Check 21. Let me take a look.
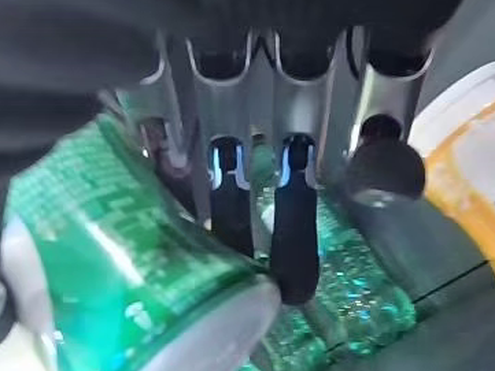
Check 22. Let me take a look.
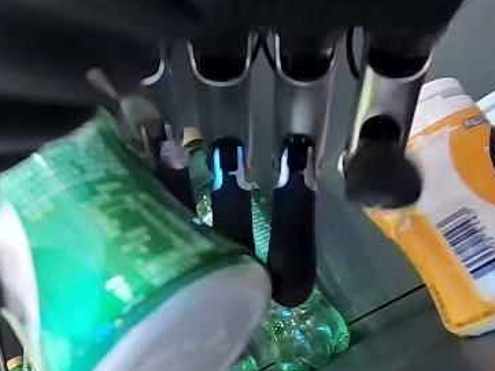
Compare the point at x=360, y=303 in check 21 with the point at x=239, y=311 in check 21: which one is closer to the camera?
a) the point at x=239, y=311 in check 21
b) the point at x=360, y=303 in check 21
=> a)
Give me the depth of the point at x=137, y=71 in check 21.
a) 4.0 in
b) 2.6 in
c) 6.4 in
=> b)
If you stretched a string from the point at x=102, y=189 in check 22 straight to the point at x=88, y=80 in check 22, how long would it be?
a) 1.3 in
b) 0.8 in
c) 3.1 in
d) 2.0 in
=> a)
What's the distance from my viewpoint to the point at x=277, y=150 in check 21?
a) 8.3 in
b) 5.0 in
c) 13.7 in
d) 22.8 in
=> b)
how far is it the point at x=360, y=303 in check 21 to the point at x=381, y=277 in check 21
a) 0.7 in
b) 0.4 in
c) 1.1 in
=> c)
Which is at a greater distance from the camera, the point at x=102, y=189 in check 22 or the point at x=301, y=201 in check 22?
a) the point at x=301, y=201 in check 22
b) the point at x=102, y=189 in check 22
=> a)
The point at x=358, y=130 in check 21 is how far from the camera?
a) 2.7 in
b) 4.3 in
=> b)
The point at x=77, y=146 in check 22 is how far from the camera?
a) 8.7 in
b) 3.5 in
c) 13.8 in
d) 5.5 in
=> b)
